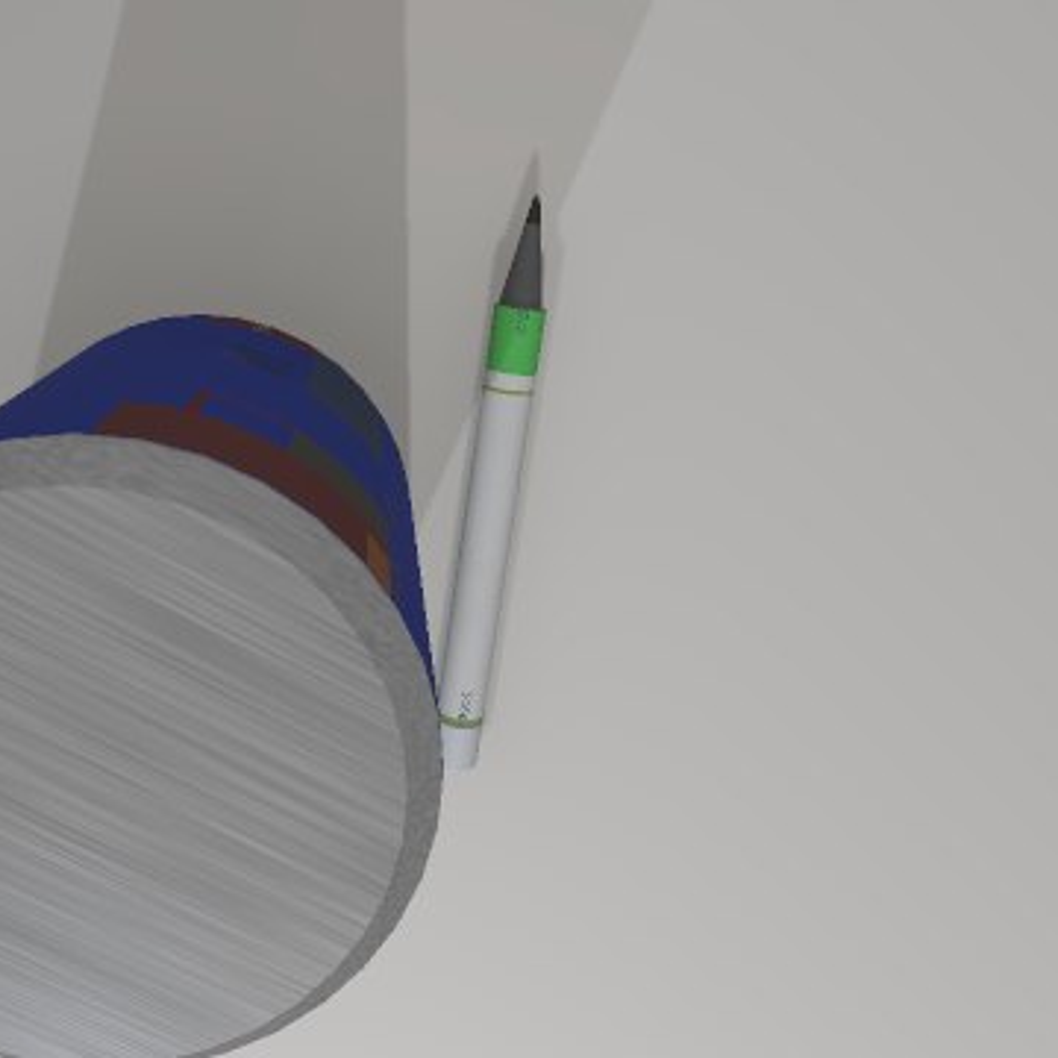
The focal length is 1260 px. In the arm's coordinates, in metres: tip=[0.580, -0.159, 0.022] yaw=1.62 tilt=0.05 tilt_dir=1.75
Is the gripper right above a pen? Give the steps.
Pen: at (492, 501)
Going straight down, the gripper lands at: (403, 738)
Error right in the picture ≈ 0.019 m
Error up in the picture ≈ -0.001 m
Picture right, in the arm's axes = (cos(yaw), sin(yaw)) = (cos(1.62), sin(1.62)) = (-0.049, 0.999)
Picture up, in the arm's axes = (-sin(yaw), cos(yaw)) = (-0.999, -0.049)
Move = error right * picture right + error up * picture up = 0.019 * (-0.049, 0.999) + (-0.001) * (-0.999, -0.049) = (0.000, 0.019) m
Target = tip + move = (0.580, -0.159) + (0.000, 0.019) = (0.580, -0.140) m
Length of the move = sqrt(0.000^2 + 0.019^2) = 0.019 m
Lined up (within 0.02 m)? 0.019 < 0.02, so yes
